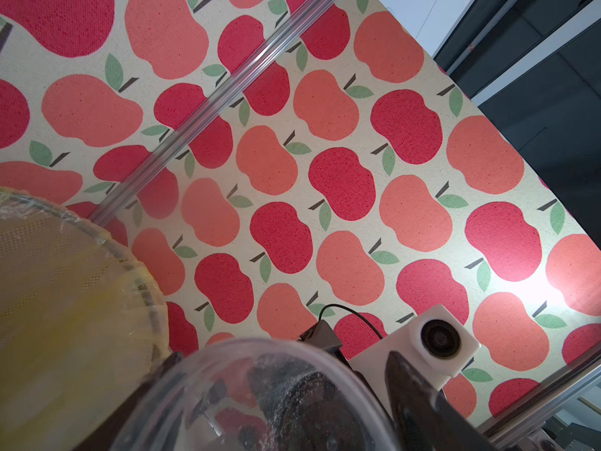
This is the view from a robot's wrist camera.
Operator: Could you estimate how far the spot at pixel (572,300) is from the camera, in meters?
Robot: 0.623m
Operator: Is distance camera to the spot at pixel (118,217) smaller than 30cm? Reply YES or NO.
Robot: NO
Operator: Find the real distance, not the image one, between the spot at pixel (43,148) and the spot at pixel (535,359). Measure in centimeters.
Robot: 113.3cm
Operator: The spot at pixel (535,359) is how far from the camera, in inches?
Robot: 24.9in
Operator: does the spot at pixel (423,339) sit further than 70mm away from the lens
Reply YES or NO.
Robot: YES
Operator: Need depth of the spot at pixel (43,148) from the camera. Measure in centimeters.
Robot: 44.1cm
